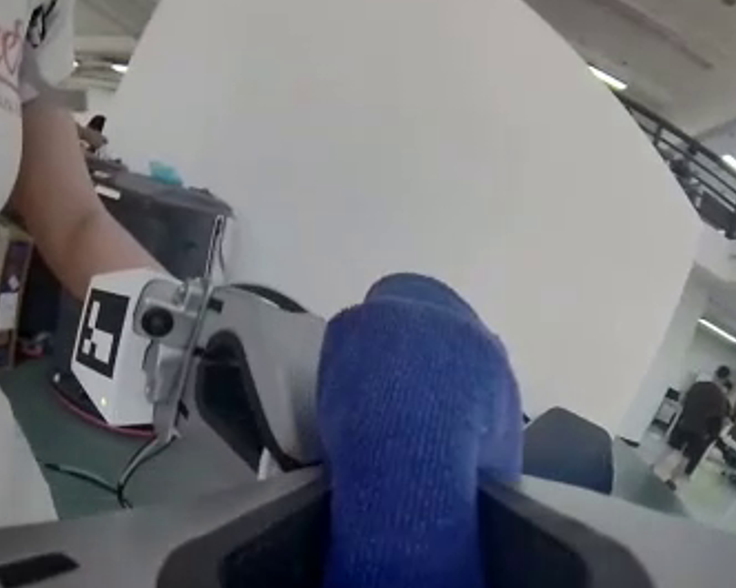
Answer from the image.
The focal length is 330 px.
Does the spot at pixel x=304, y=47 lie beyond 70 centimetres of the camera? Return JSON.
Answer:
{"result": true}
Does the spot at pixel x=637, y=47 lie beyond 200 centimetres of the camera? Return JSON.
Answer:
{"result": true}
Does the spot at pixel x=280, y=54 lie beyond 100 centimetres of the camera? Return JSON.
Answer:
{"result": true}
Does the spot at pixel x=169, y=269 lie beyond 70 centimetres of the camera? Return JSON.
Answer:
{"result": true}
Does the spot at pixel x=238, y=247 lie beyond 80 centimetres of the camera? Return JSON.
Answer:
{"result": true}
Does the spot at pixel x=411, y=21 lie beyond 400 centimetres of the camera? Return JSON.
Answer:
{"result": false}
